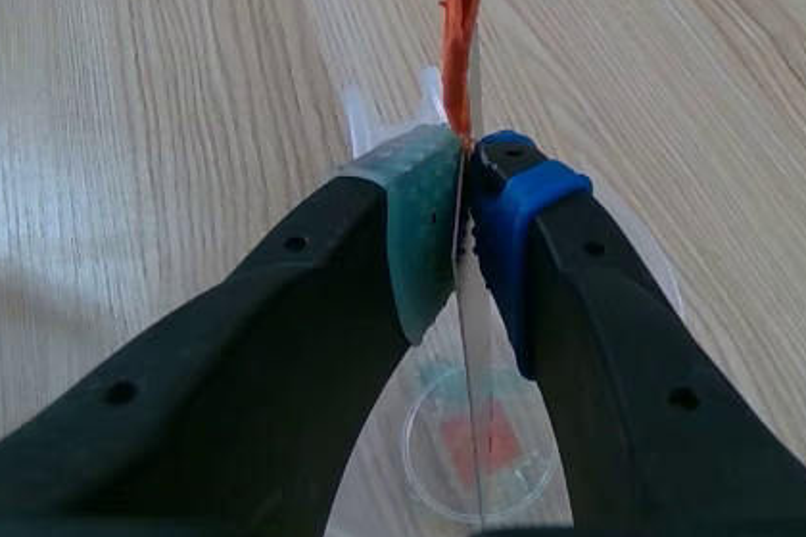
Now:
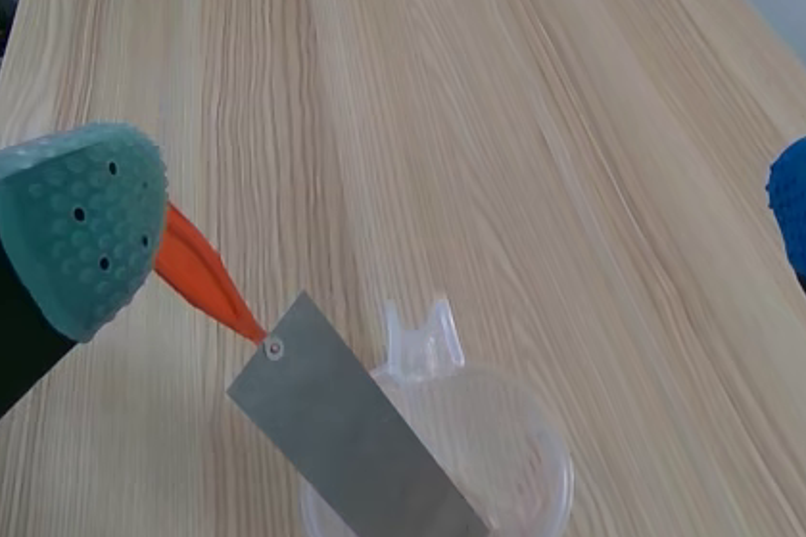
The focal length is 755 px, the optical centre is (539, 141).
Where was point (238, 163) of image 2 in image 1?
out of view
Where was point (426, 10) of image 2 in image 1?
out of view
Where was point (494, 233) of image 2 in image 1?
[505, 1]
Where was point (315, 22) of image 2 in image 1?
out of view
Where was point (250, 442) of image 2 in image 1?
hidden
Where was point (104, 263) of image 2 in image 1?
on the gripper
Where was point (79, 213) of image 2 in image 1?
on the gripper
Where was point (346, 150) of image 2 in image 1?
out of view
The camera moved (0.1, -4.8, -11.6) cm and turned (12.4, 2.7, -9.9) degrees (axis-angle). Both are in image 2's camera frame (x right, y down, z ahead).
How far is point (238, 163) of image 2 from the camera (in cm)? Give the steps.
Same point in image 1: out of view, so can't triangulate
Depth ≈ 46.3 cm
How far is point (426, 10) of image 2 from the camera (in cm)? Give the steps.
Same point in image 1: out of view, so can't triangulate
Depth ≈ 61.4 cm
